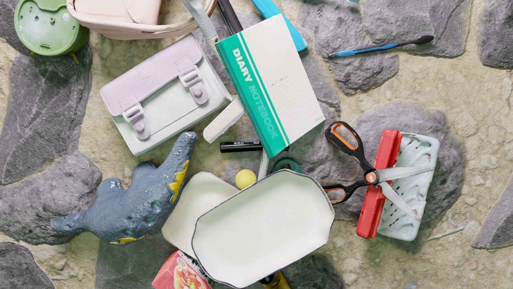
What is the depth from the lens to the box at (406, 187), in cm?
66.3
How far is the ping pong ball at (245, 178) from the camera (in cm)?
69.8
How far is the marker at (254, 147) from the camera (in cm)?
70.0
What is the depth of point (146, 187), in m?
0.634
